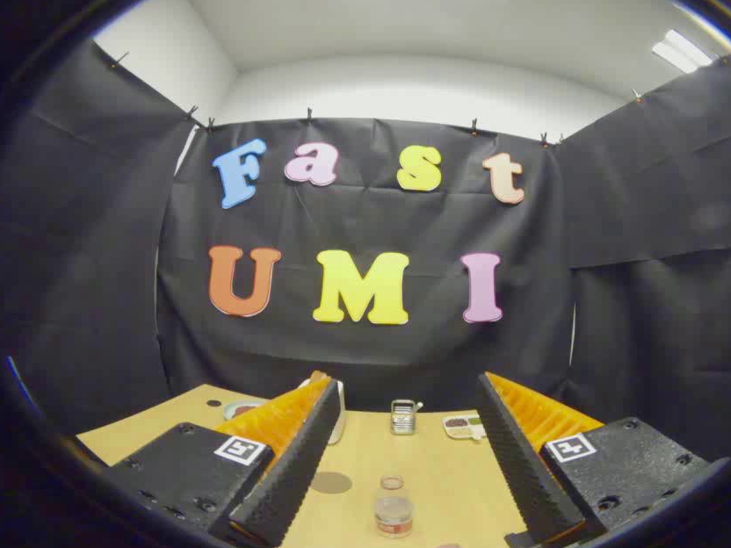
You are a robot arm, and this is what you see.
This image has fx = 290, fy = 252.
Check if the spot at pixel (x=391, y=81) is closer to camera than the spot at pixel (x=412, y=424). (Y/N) N
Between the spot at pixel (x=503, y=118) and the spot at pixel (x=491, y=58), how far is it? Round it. About 0.9 m apart.
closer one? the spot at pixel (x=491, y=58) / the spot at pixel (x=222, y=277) The nearer one is the spot at pixel (x=222, y=277).
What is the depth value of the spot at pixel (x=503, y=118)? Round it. Around 1.3 m.
